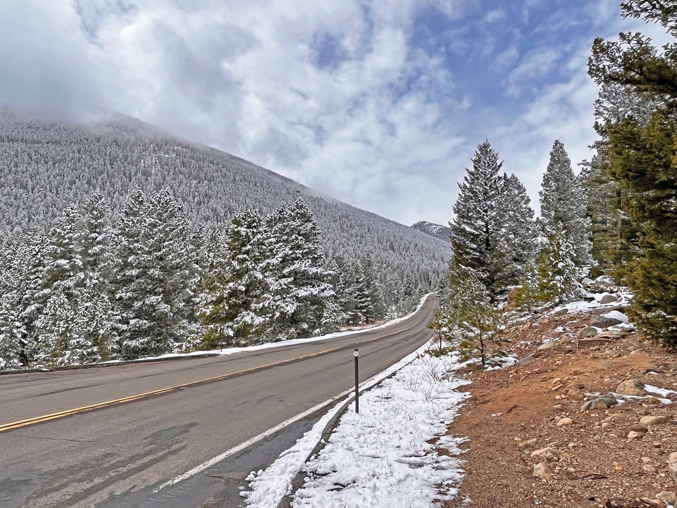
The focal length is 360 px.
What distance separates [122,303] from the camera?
901 inches

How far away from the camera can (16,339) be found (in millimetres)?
28562

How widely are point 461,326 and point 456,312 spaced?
0.85 meters

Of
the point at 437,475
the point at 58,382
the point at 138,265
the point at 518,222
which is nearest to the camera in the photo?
the point at 437,475

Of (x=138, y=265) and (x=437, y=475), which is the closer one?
(x=437, y=475)

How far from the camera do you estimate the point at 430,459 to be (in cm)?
448

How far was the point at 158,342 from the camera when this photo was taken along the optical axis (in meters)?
22.7

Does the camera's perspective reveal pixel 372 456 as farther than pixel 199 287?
No

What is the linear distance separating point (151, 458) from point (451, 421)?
462cm

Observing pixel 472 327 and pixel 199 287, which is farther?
pixel 199 287

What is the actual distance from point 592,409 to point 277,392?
6583mm

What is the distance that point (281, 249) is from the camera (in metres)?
27.3

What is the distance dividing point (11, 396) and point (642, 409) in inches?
442

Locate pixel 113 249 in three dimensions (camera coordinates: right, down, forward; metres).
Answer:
(-16.72, -0.35, 26.41)

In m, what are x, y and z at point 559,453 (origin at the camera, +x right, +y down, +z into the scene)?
(2.47, 2.22, 3.97)

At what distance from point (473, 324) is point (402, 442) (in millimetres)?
5248

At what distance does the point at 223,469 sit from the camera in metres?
4.45

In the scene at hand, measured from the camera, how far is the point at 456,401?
7301 mm

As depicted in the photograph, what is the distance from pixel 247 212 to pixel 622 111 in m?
24.7

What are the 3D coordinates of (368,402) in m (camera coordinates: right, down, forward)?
(0.64, 3.15, 7.55)

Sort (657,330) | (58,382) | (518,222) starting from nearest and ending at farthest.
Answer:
(657,330), (58,382), (518,222)

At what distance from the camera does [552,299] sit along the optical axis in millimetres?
15961

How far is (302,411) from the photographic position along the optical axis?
7.29m
